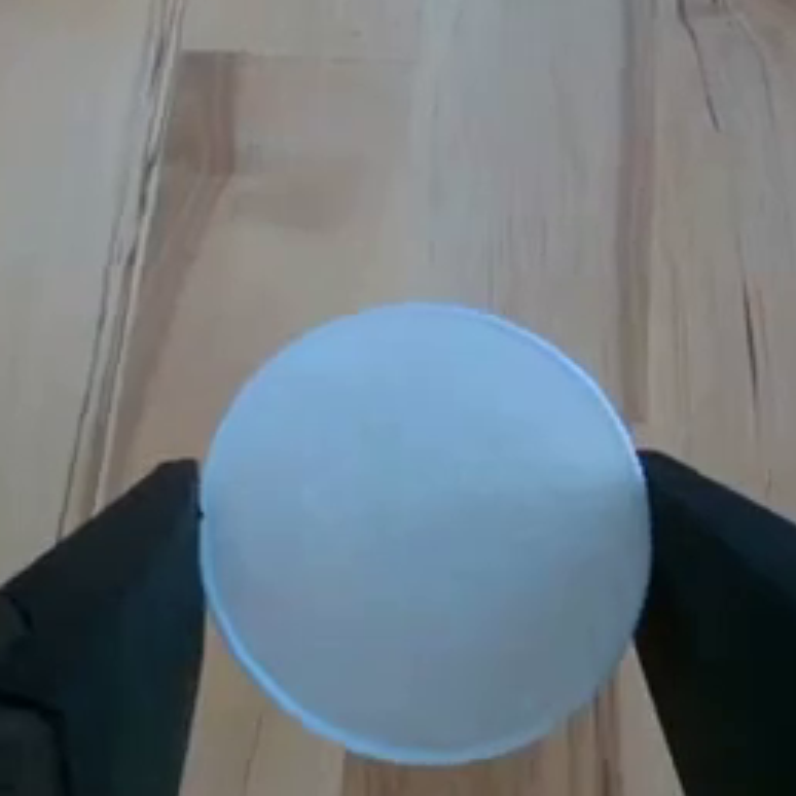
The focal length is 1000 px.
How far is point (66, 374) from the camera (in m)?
0.175
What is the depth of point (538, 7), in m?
0.188
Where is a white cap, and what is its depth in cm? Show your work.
Position in the image: (421, 482)
Opposite edges: (425, 306), (425, 763)
Size in pixels = 763 - 306 = 457 px
True size ≈ 4.3 cm
Distance from the camera = focal length × true size / size in pixels = 1000 × 4.3 / 457 = 9.4 cm
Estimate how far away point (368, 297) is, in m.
0.175
